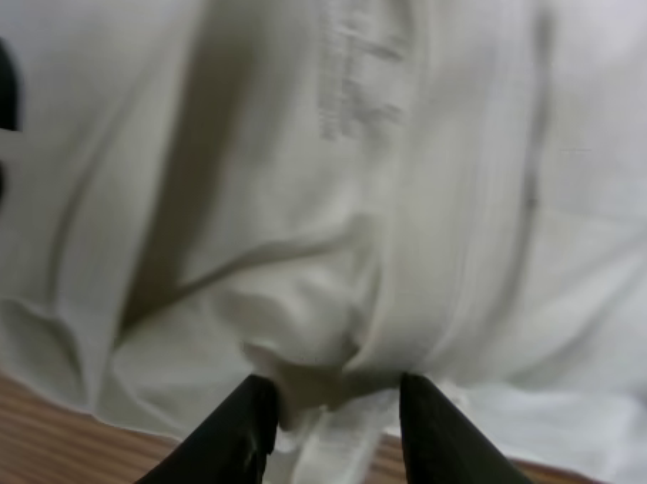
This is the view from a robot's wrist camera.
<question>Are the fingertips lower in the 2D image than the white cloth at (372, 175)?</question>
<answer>yes</answer>
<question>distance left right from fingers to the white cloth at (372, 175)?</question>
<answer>0.6cm right</answer>
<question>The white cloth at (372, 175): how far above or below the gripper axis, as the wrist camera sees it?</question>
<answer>4.5cm up</answer>
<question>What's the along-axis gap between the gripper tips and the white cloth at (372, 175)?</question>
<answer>0.6cm</answer>
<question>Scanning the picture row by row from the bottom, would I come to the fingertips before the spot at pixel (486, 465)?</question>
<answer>no</answer>
